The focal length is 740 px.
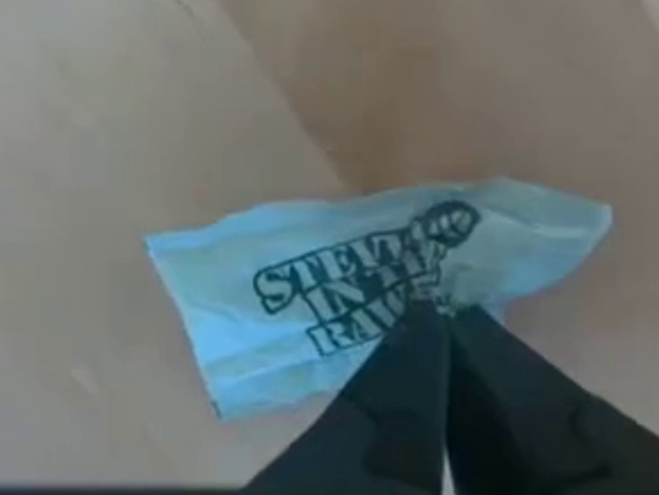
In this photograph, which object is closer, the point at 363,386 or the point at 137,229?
the point at 363,386

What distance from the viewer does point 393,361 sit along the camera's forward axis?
84mm

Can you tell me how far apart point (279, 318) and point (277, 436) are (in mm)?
21

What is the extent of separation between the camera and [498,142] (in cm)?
10.2

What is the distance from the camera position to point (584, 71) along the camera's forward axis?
10.0 cm

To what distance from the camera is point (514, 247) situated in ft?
0.337

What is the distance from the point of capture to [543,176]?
0.339 ft

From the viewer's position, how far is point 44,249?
0.106 meters

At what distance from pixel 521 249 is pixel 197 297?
46 mm

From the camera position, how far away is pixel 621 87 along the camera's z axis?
0.100 m

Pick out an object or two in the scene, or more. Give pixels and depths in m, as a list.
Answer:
- packet [375, 288]: 0.104 m

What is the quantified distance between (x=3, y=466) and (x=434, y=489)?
3.15 inches

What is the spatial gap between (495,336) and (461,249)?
0.61 inches

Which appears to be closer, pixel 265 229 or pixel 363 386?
pixel 363 386

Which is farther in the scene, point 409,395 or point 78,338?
point 78,338

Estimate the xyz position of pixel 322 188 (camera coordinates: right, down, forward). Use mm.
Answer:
(-1, -8, 104)

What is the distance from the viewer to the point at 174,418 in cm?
11.3

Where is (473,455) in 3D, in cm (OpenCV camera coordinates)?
(1.6, 2.3, 8.4)
